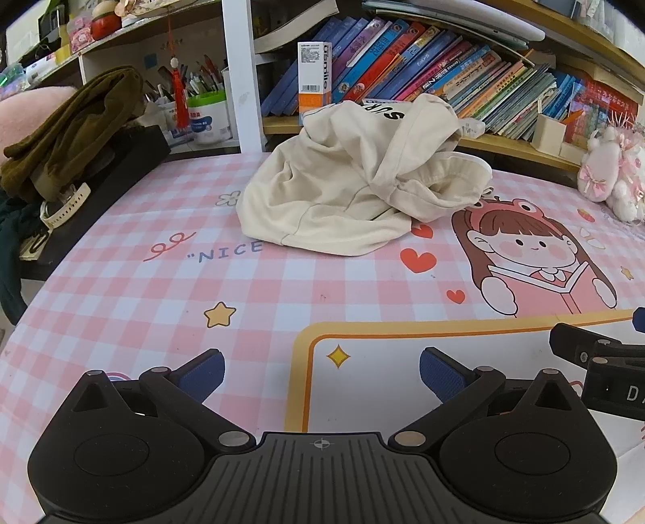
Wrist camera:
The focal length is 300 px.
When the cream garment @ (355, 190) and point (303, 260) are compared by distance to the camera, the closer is point (303, 260).
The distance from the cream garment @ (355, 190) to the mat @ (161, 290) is 21.3 centimetres.
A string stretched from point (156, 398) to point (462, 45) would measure 59.1 centimetres.
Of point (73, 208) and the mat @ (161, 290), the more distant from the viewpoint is point (73, 208).
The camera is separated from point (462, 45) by 35.8 centimetres.
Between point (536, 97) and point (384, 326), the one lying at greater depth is point (536, 97).
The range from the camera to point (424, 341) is 19.9 centimetres.
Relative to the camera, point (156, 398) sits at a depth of 7.2 centimetres.
